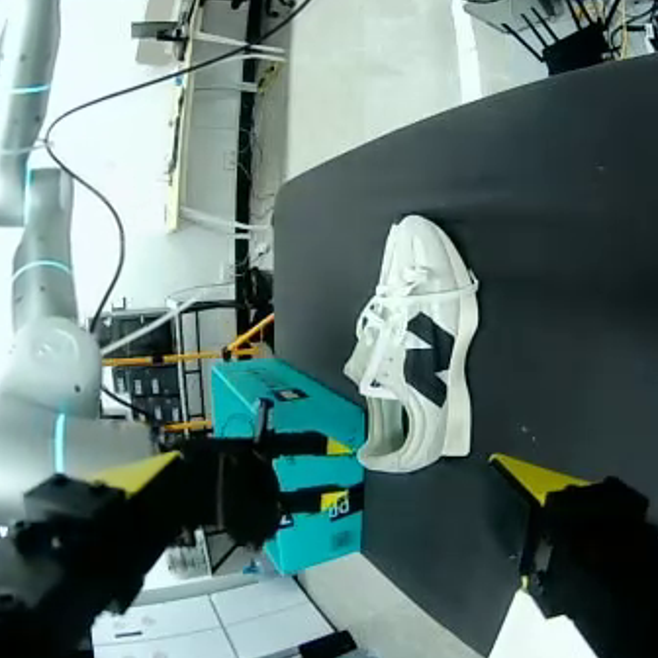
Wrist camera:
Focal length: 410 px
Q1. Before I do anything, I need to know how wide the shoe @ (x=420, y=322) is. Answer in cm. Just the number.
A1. 12.2

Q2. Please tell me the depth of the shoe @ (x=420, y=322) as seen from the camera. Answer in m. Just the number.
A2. 0.422

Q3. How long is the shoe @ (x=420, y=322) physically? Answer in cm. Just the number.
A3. 27.8

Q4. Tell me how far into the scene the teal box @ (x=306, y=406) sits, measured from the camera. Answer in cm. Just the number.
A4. 64.8

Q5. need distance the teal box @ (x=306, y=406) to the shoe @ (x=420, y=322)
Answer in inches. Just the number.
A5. 11.6

